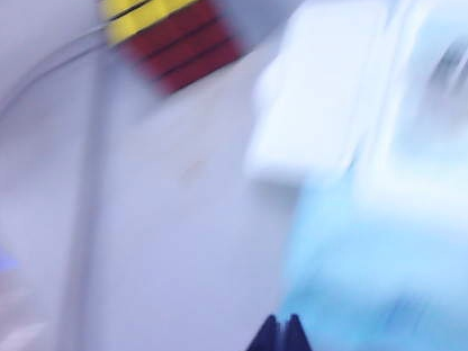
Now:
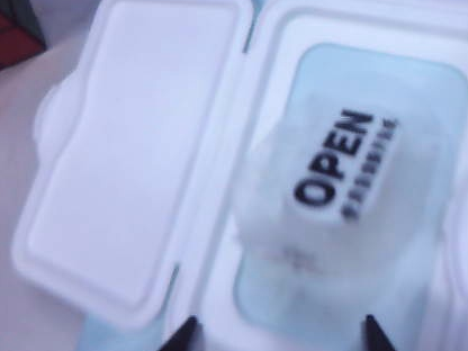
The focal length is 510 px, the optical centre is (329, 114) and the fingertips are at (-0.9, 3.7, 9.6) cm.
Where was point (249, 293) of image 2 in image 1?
[402, 144]
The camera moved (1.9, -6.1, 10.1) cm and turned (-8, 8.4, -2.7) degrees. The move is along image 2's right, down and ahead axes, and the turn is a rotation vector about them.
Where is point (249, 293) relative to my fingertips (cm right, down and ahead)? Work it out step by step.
In image 1: (402, 144)
Lens distortion: small
Corrected for the turn = (402, 144) rotated by (8, -8.4, 2.7) degrees = (327, 74)
Parallax in y = 74 - 293 = -219 px
Pixels from centre = 74 - 114 = -40 px
Depth = (focal length * move down - pixels from centre * move ahead) / parallax = (510 * (-6.1) - (-40) * 10.1) / (-219) = (-3111 - (-404)) / (-219) = -2707 / (-219) = 12.4 cm
Right of the camera = (x - centre x) * depth / focal length = (249 - 329) * 12.4 / 510 = -1.9 cm
Down from the camera = (y - centre y) * depth / focal length = (293 - 114) * 12.4 / 510 = 4.4 cm
From the fingertips = (right, down, depth) - fingertips = (-1.9, 4.4, 12.4) - (-0.9, 3.7, 9.6) = (-1.0, 0.7, 2.8) cm
If I closed now, would that point be between the fingertips? no
